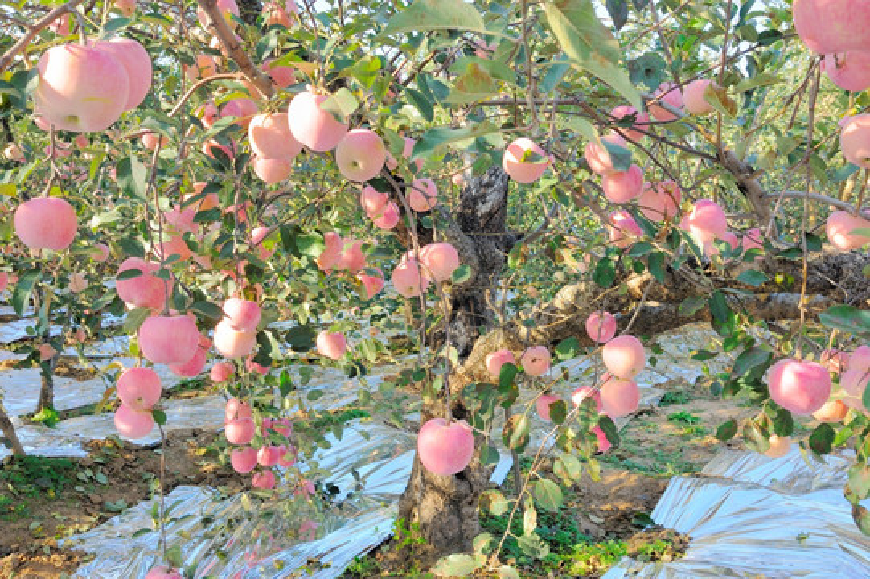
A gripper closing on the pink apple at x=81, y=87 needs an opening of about 83 millimetres.
